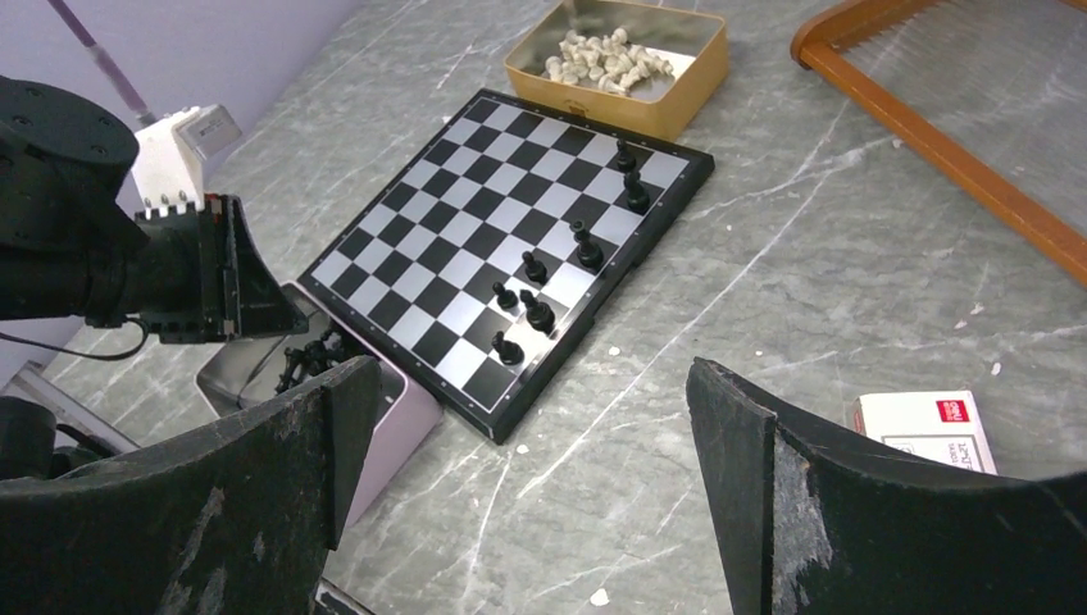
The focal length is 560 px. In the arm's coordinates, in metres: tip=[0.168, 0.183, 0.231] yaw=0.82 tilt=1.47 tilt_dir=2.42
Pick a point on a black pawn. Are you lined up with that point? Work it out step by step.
Black pawn: pixel (541, 314)
Going straight down, the gripper lands at: (665, 538)
Offset right in the picture ≈ -0.070 m
Offset up in the picture ≈ 0.155 m
Picture right, in the arm's axes = (cos(yaw), sin(yaw)) = (cos(0.82), sin(0.82)) = (0.682, 0.731)
Picture up, in the arm's axes = (-sin(yaw), cos(yaw)) = (-0.731, 0.682)
Move = offset right · picture right + offset up · picture up = -0.070 · (0.682, 0.731) + 0.155 · (-0.731, 0.682) = (-0.161, 0.055) m
New position = tip + move = (0.168, 0.183) + (-0.161, 0.055) = (0.007, 0.238) m
Length of the move = √((-0.161)² + 0.055²) = 0.170 m
Lined up (within 0.02 m)? 0.170 ≥ 0.02, so no
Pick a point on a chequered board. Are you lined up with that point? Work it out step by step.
Chequered board: pixel (514, 173)
Going straight down, the gripper lands at: (665, 538)
Offset right in the picture ≈ -0.099 m
Offset up in the picture ≈ 0.316 m
Picture right, in the arm's axes = (cos(yaw), sin(yaw)) = (cos(0.82), sin(0.82)) = (0.682, 0.731)
Picture up, in the arm's axes = (-sin(yaw), cos(yaw)) = (-0.731, 0.682)
Move = offset right · picture right + offset up · picture up = -0.099 · (0.682, 0.731) + 0.316 · (-0.731, 0.682) = (-0.299, 0.143) m
New position = tip + move = (0.168, 0.183) + (-0.299, 0.143) = (-0.131, 0.326) m
Length of the move = √((-0.299)² + 0.143²) = 0.331 m
Lined up (within 0.02 m)? 0.331 ≥ 0.02, so no
